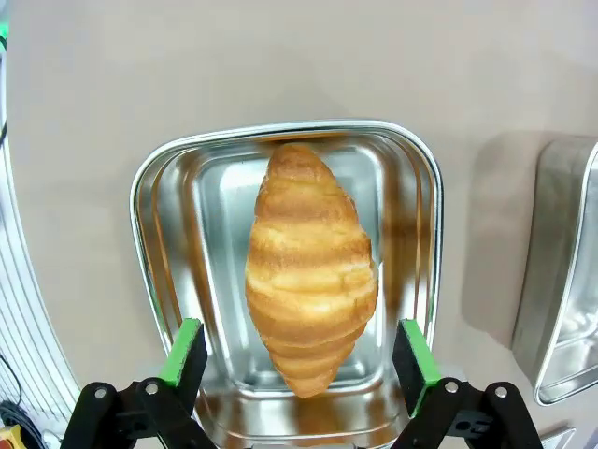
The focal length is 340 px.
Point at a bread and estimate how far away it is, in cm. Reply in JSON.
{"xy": [310, 267], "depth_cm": 14.7}
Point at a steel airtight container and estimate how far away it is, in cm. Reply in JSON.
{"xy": [160, 215], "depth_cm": 14.8}
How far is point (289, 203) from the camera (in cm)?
14.9
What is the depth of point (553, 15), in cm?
14.2
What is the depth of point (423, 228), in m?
0.143
